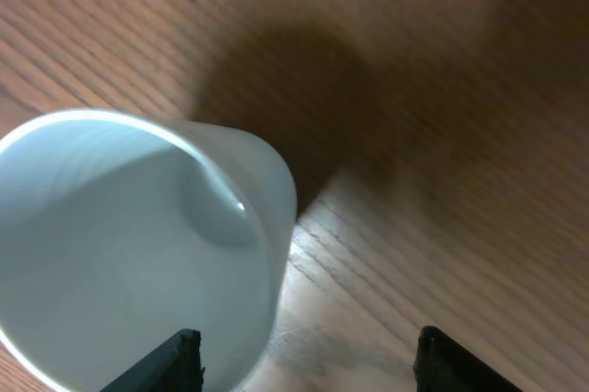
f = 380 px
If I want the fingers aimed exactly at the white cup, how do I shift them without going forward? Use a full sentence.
To line the gripper up with the white cup, it should move 6.3 centimetres to the left and 0.8 centimetres up.

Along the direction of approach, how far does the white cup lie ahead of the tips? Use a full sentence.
The white cup lies ahead of the gripper tips, along the gripper axis, by 5.5 centimetres.

